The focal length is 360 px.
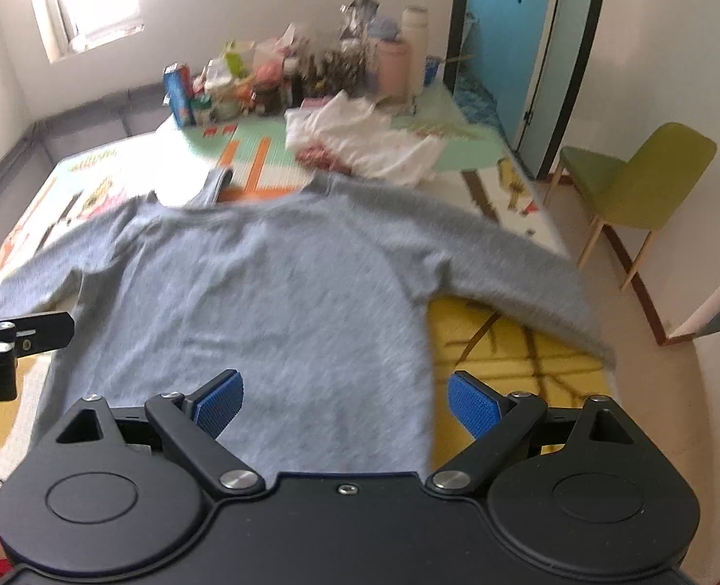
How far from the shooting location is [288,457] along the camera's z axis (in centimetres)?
32.1

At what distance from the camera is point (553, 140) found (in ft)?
5.827

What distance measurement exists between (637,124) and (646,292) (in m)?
0.848

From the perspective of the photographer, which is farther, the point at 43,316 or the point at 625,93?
the point at 625,93

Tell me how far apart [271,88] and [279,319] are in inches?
24.55

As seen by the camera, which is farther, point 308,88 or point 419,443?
point 308,88

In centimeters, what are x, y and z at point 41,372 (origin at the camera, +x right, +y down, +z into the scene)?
(-45.7, 11.4, 36.5)

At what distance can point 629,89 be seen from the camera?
3.900ft

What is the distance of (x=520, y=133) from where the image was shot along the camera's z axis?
2.130 metres

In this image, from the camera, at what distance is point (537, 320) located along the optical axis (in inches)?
16.39

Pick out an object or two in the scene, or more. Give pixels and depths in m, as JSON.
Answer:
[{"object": "green chair", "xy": [641, 185], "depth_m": 0.985}, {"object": "blue door", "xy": [500, 55], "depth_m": 2.156}]

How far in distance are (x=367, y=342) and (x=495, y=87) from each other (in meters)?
2.790

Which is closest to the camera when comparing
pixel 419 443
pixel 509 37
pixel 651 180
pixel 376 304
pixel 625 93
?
pixel 419 443

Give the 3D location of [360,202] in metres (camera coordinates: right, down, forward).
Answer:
(0.001, -0.139, 0.548)

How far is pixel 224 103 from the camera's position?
75.6cm

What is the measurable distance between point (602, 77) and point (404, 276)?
70.87 inches

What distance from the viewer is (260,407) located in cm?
35.3

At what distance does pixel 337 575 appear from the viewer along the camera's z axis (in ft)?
0.124
